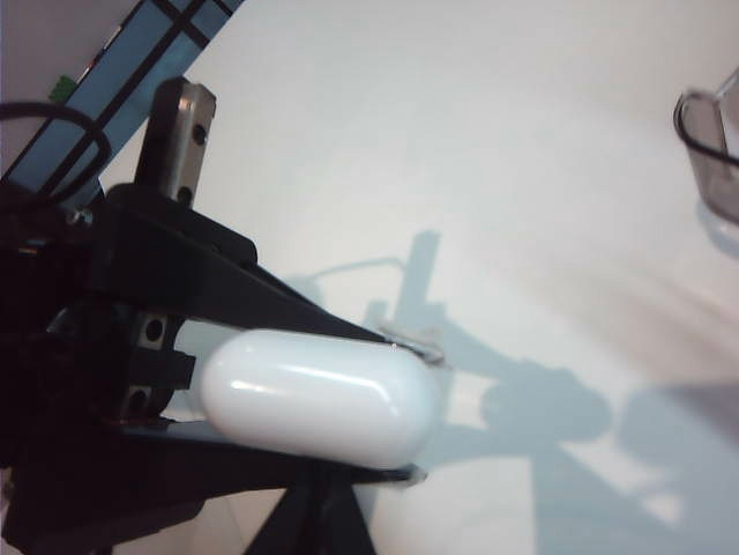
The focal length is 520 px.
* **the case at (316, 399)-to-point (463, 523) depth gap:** 144 mm
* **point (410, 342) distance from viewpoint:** 291 mm
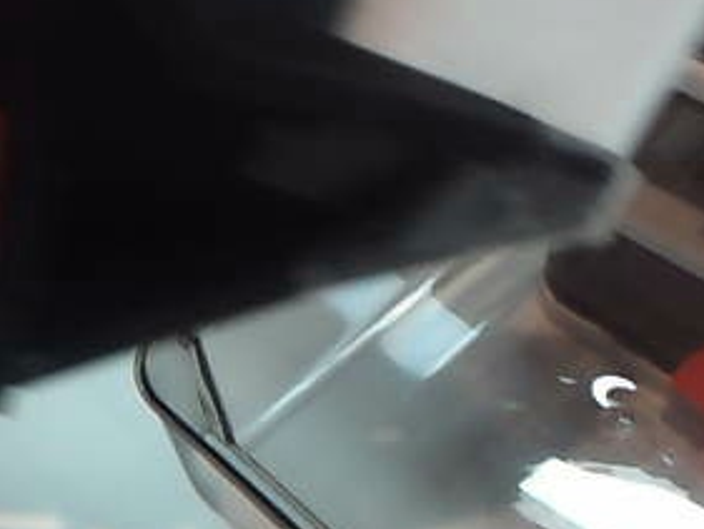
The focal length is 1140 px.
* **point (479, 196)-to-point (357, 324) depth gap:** 200 mm
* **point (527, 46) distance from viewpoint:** 136 mm
